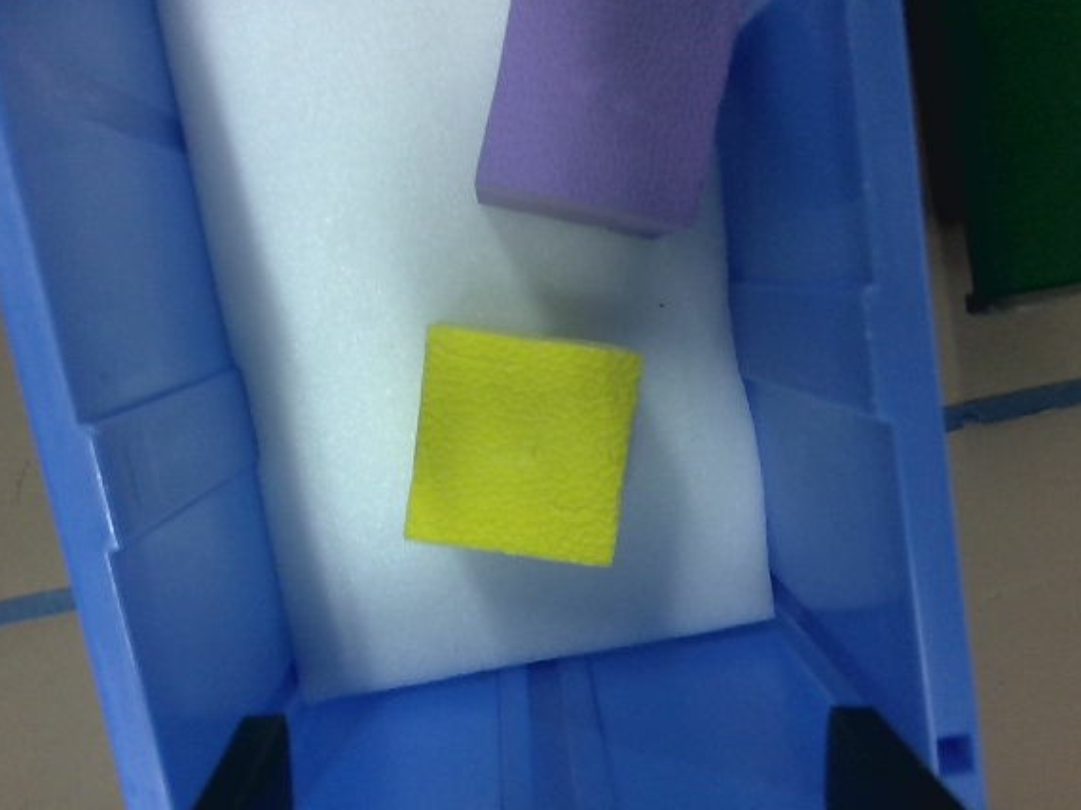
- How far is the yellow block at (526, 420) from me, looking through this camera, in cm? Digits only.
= 24.2
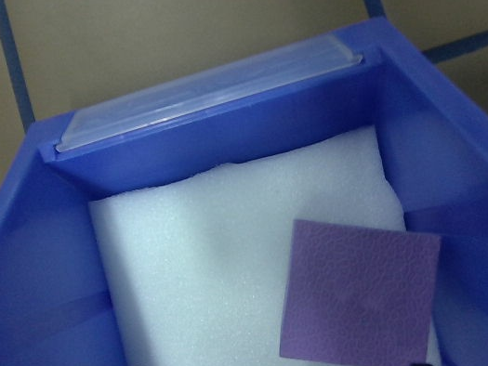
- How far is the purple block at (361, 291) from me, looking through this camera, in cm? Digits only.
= 18.0
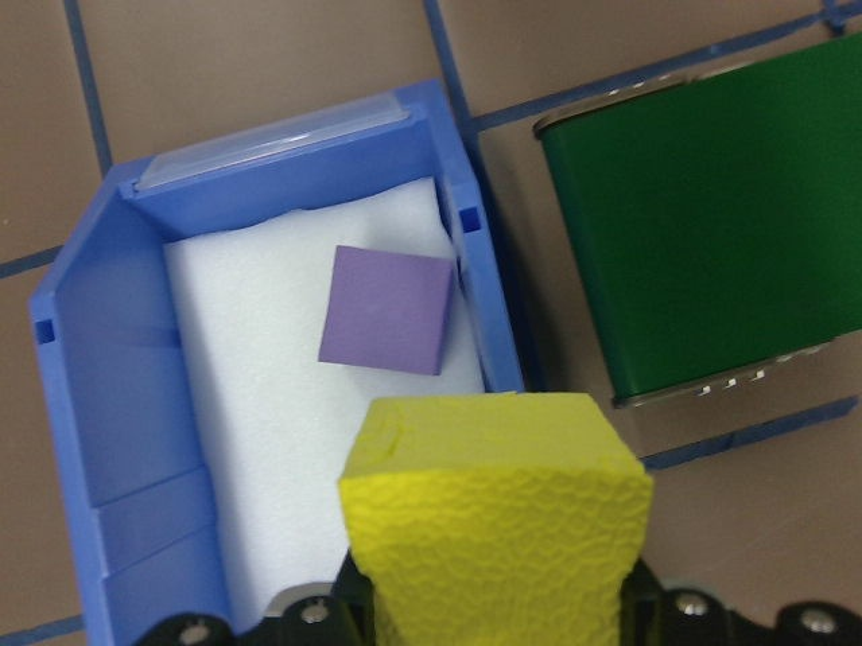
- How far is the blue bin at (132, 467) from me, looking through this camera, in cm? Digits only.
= 30.6
